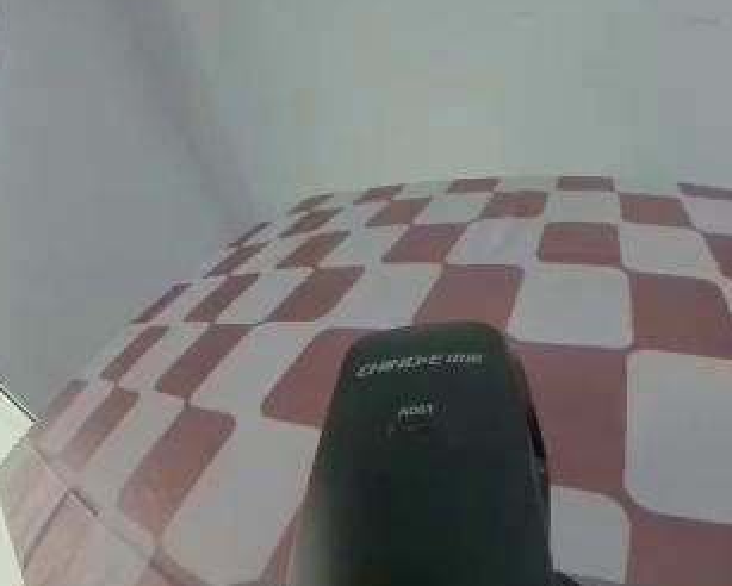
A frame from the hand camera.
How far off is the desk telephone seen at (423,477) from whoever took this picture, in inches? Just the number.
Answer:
2.9
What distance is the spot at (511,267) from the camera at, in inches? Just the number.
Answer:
10.2
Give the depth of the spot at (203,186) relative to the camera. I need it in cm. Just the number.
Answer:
148.5
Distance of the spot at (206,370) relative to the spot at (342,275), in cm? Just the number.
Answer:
14.1
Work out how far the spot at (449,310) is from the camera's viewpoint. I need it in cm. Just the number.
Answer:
23.5
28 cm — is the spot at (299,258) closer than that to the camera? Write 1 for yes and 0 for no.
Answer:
0
